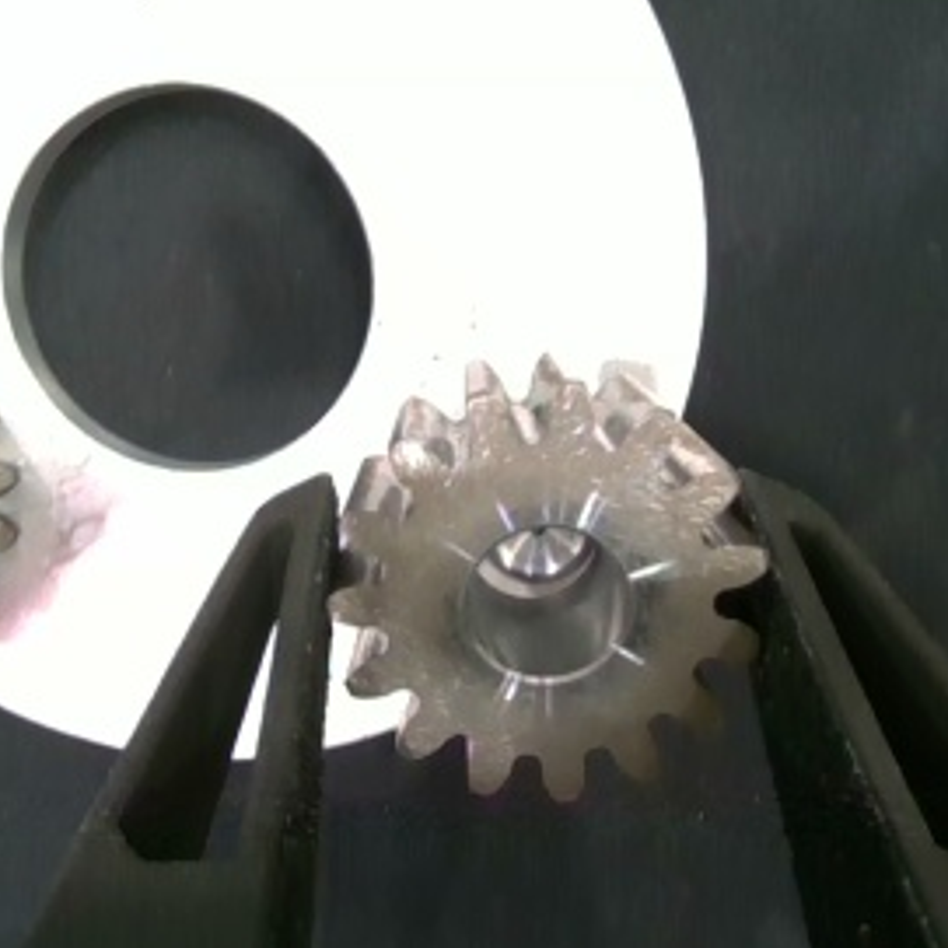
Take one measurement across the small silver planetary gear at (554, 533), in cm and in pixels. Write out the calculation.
Actual size ~ 3.6 cm
Edges: (527, 752), (573, 384)
Apparent size = sqrt((573 - 527)**2 + (752 - 384)**2) = 371 px
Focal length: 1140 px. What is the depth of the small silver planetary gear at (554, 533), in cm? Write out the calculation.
Distance from the camera = focal length * actual size / apparent size = 1140 * 3.6 / 371 = 11.1 cm
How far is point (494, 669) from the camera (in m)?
0.11
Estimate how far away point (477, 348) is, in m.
0.15
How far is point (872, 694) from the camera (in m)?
0.10
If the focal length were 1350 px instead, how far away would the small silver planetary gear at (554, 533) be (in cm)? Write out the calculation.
Distance from the camera = focal length * actual size / apparent size = 1350 * 3.6 / 371 = 13.1 cm
